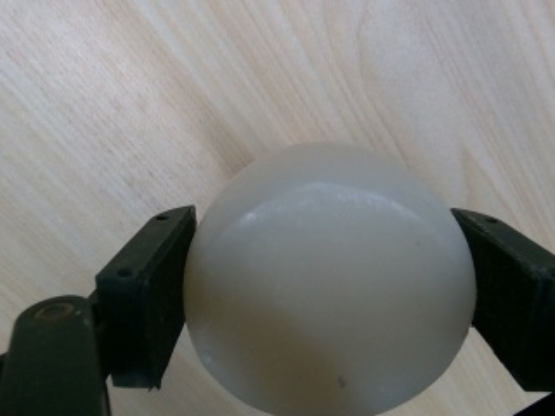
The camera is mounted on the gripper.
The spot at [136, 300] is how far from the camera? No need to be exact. about 67mm
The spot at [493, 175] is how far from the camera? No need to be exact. about 152mm
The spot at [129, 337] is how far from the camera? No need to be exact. about 69mm
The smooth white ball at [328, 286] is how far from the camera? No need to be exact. about 75mm
